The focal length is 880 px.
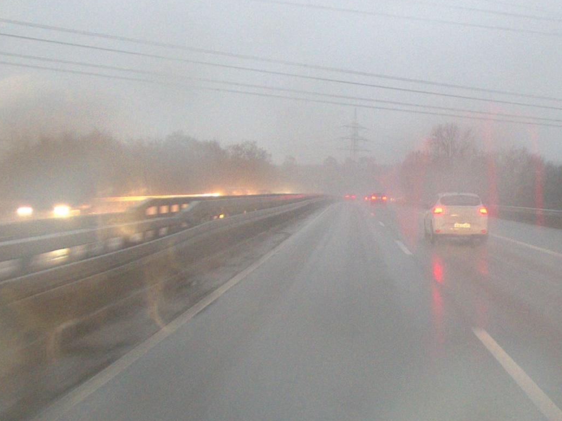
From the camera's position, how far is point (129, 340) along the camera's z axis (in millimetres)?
9122

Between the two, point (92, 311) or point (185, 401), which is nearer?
point (185, 401)

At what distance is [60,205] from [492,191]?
16.3 meters

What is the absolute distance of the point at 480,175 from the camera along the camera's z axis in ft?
80.8

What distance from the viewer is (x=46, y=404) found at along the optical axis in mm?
6385

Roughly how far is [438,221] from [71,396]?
19.3 meters

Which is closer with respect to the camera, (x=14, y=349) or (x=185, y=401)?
(x=185, y=401)

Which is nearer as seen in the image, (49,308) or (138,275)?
(49,308)

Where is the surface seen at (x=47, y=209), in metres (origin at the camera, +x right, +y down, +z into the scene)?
(-8.40, -0.06, 32.82)

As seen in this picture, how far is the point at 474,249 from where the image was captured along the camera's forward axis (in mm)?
24708

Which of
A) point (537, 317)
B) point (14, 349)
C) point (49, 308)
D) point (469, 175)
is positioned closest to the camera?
point (14, 349)

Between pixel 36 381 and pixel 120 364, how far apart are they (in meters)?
0.77

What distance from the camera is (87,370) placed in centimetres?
757

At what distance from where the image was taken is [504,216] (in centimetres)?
2481

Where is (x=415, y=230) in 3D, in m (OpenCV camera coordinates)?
(3.88, 0.55, 24.94)

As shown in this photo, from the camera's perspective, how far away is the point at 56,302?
10.5m

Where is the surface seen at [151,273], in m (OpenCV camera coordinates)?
(-2.01, 0.94, 14.06)

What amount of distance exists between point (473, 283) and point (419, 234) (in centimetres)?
205

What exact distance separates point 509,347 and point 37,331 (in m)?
4.61

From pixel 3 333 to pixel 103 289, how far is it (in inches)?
134

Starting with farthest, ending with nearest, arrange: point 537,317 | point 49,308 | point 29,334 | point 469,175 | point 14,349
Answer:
1. point 469,175
2. point 537,317
3. point 49,308
4. point 29,334
5. point 14,349

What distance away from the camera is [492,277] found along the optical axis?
24.5m

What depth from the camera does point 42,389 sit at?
7073 millimetres
